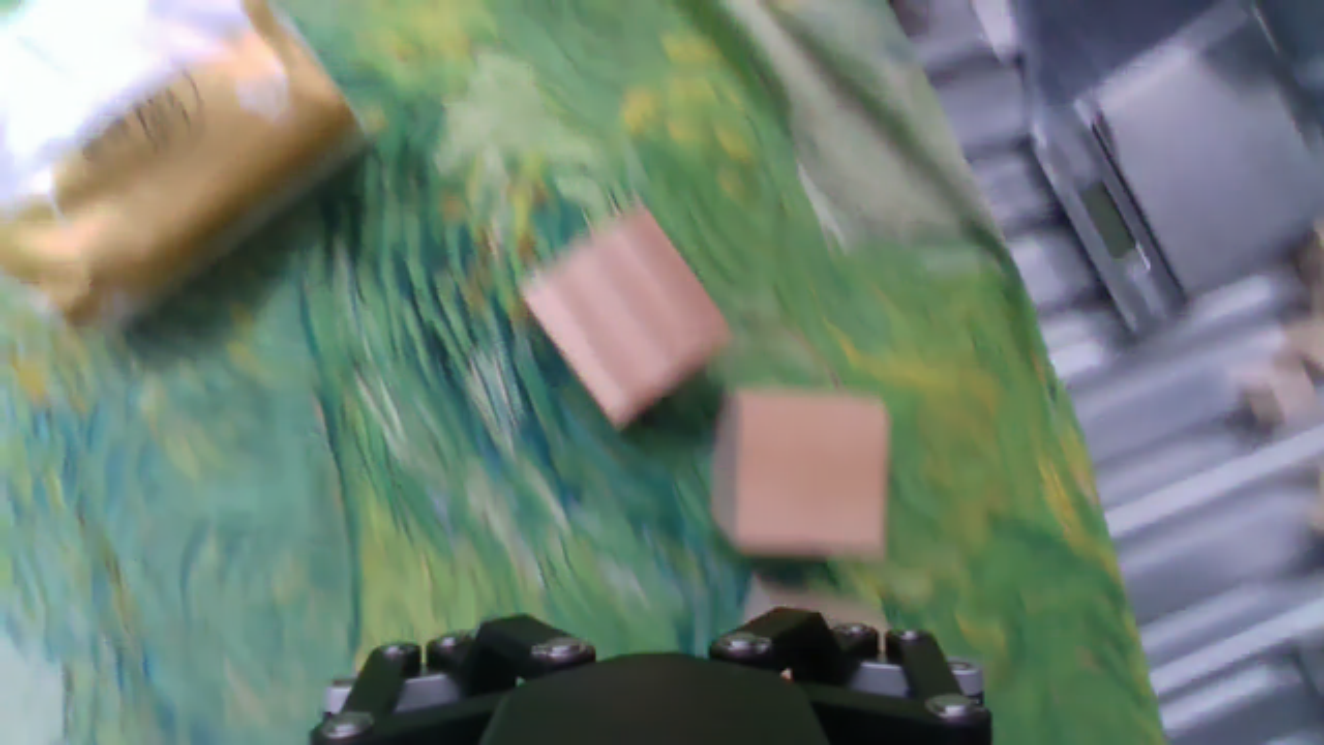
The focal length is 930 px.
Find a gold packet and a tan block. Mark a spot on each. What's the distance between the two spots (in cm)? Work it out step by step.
Gold packet: at (218, 145), depth: about 32.1 cm
Tan block: at (627, 313), depth: about 34.8 cm
Gap in the image plane: about 14.9 cm
Depth gap = 34.8 - 32.1 = 2.7 cm
Straight-line distance = sqrt(gap in the image plane^2 + depth gap^2) = sqrt(14.9^2 + 2.7^2) = 15.1 cm
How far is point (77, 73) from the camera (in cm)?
31.7
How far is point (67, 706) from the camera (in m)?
0.365
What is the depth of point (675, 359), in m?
0.350
